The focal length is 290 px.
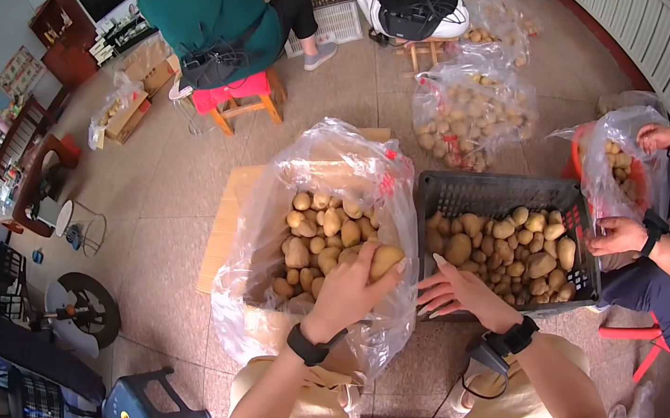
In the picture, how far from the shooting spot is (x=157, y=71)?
5.282 feet

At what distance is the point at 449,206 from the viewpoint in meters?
0.787

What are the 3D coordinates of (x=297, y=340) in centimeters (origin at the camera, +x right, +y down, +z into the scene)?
(-4.4, 15.5, 31.3)

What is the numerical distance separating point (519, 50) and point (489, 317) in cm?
146.8

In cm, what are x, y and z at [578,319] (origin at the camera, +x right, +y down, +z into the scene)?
(81.1, 36.7, 65.2)

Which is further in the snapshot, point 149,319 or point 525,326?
point 149,319

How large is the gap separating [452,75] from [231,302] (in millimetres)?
1128

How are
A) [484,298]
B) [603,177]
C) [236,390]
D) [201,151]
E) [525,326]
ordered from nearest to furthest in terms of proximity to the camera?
[525,326], [484,298], [236,390], [603,177], [201,151]

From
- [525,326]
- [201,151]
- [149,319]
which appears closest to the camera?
[525,326]

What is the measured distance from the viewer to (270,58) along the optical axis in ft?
3.065

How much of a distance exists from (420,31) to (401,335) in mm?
1019

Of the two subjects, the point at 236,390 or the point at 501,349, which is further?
the point at 236,390

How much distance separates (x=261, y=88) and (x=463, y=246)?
90.7cm

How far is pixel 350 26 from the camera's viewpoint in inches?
54.36

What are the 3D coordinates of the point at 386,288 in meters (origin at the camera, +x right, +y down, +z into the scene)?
(0.063, 0.098, 0.343)

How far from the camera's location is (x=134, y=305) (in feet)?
3.227

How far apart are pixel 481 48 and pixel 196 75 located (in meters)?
1.248

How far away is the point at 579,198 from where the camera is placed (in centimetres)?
58.0

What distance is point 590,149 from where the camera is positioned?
529 millimetres

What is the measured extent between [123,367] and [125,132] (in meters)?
1.447

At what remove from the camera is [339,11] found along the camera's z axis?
1.289m

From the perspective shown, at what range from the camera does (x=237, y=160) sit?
1.211 meters
